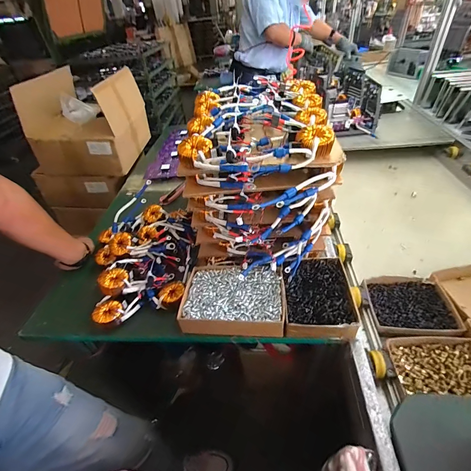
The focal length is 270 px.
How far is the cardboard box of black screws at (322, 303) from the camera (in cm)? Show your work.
Edges: (322, 258), (322, 338)
Real span ≈ 17.0 cm
Span in the image = 338 - 258 = 80 px
Depth = focal length · real span / span in the image = 270 · 17.0 / 80 = 57.4 cm
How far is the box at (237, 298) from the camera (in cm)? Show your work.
Edges: (181, 300), (285, 304)
Real span ≈ 22.8 cm
Span in the image = √((285 - 181)² + (304 - 300)²) = 104 px
Depth = focal length · real span / span in the image = 270 · 22.8 / 104 = 59.2 cm
